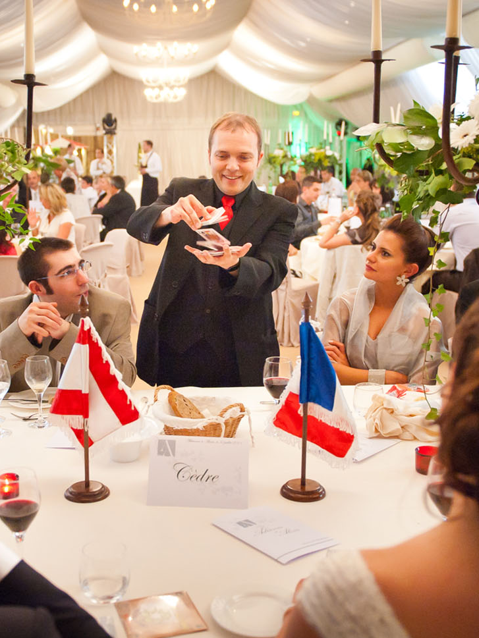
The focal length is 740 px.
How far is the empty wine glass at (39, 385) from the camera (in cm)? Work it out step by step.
Edges: (38, 355), (38, 428)
Physical size ≈ 19.6 cm
Size in pixels = 428 - 355 = 73 px
Depth = focal length * physical size / size in pixels = 740 * 19.6 / 73 = 198.7 cm
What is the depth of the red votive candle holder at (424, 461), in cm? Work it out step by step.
Edges: (425, 445), (425, 475)
Physical size ≈ 6.8 cm
Size in pixels = 475 - 445 = 30 px
Depth = focal length * physical size / size in pixels = 740 * 6.8 / 30 = 167.7 cm
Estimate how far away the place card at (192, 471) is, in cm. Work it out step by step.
Edges: (148, 471), (248, 471)
Physical size ≈ 20.6 cm
Size in pixels = 248 - 148 = 100 px
Depth = focal length * physical size / size in pixels = 740 * 20.6 / 100 = 152.4 cm
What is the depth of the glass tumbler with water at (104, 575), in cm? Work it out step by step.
Edges: (104, 539), (104, 604)
Physical size ≈ 10.1 cm
Size in pixels = 604 - 539 = 65 px
Depth = focal length * physical size / size in pixels = 740 * 10.1 / 65 = 115.0 cm
